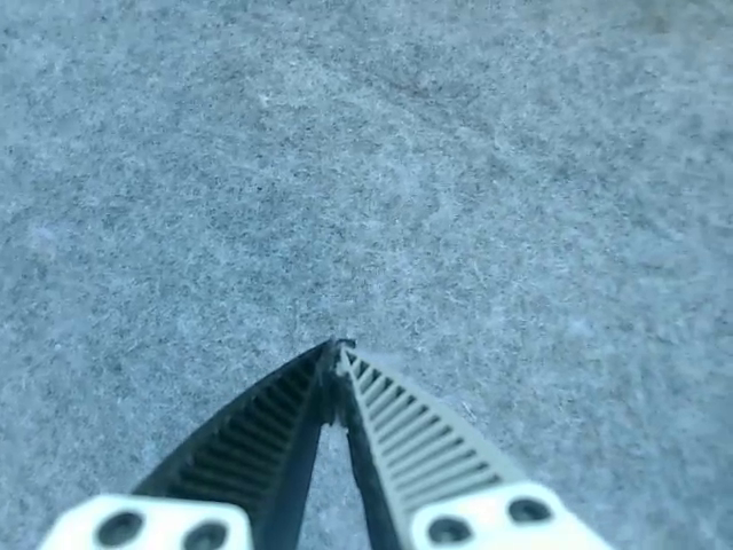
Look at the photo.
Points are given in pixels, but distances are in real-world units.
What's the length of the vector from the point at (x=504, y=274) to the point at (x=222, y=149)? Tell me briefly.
Looks like 116 mm.

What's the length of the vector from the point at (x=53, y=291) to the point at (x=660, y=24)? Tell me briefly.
Looks like 250 mm.

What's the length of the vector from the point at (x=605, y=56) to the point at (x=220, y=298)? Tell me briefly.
Looks like 169 mm.

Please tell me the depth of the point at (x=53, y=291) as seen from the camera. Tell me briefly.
I'd say 195 mm.

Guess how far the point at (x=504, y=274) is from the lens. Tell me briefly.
I'd say 183 mm.

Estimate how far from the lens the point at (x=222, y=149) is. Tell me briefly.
About 200 mm.

